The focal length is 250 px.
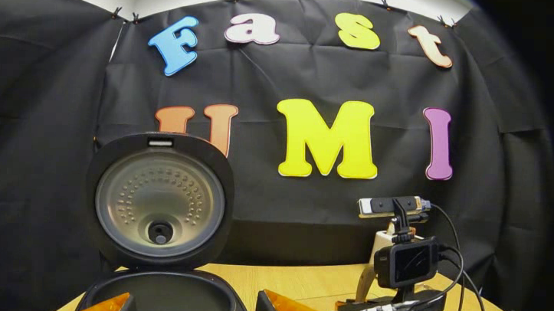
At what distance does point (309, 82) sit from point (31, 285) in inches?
51.52

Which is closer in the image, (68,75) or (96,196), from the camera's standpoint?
(96,196)

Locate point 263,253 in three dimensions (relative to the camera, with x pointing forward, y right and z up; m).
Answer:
(0.744, -0.029, -0.361)

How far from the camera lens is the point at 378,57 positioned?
811 millimetres

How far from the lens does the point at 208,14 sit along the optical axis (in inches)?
36.03

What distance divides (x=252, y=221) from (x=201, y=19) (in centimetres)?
99.0

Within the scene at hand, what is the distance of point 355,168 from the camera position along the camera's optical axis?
76.7 cm

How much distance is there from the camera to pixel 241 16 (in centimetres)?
88.9

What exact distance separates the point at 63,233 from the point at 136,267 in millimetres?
623

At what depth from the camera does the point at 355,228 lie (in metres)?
0.75

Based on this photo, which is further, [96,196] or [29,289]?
[29,289]

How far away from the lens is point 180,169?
0.31 meters

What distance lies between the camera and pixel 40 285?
42.8 centimetres

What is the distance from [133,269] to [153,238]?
7.6 cm

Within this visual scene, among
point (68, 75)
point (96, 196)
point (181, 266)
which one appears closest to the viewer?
point (96, 196)

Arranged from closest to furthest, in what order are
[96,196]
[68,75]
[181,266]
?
1. [96,196]
2. [181,266]
3. [68,75]

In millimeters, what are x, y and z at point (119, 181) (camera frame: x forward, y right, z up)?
(287, -219, -37)

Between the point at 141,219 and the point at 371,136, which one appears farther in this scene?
the point at 371,136

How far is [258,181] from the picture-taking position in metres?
0.78

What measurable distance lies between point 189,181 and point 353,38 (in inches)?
34.65

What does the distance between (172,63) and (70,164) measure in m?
0.62

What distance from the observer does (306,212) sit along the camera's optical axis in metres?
0.76

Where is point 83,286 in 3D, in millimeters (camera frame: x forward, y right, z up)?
(612, -753, -596)
